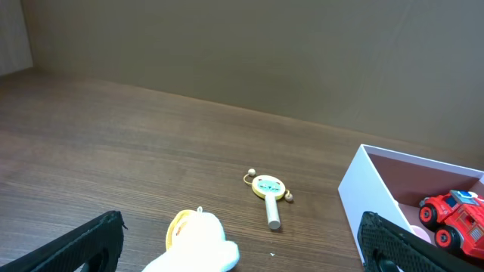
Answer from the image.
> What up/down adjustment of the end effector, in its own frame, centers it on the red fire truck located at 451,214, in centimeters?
Down: 17.4 centimeters.
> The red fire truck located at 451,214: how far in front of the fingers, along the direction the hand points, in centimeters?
18.4 centimeters.
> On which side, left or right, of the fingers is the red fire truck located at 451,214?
Right.
